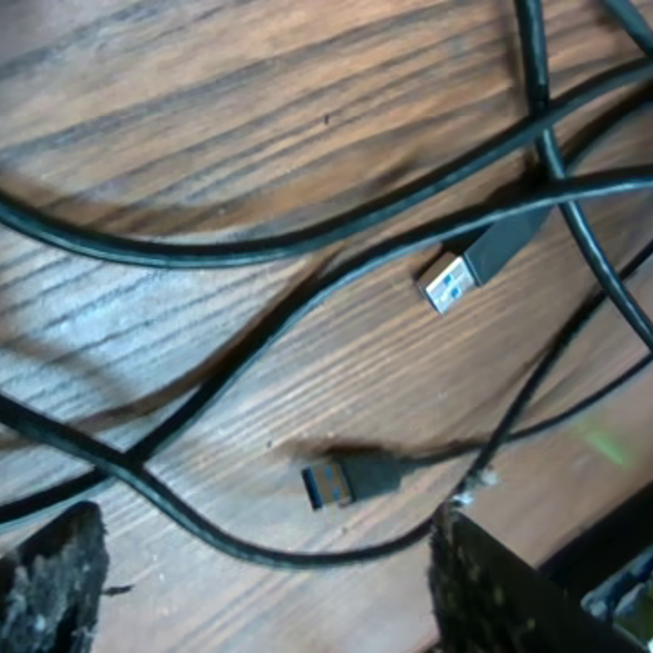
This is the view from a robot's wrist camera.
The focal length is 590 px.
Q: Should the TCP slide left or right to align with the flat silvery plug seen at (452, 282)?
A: right
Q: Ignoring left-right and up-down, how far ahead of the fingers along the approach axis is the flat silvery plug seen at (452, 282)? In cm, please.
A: 7
